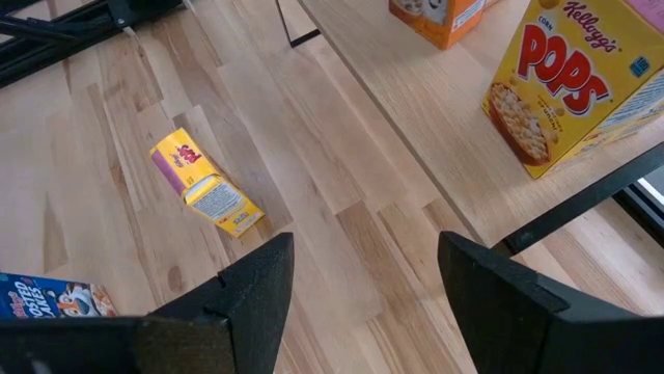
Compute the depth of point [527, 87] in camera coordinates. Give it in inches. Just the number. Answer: 8.1
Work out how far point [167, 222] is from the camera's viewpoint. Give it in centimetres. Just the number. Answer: 42.1
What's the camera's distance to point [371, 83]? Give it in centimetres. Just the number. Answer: 28.4
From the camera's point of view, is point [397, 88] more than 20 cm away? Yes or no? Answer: Yes.
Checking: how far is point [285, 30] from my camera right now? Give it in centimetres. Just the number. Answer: 52.4
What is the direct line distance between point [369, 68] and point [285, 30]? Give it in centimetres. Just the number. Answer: 29.5
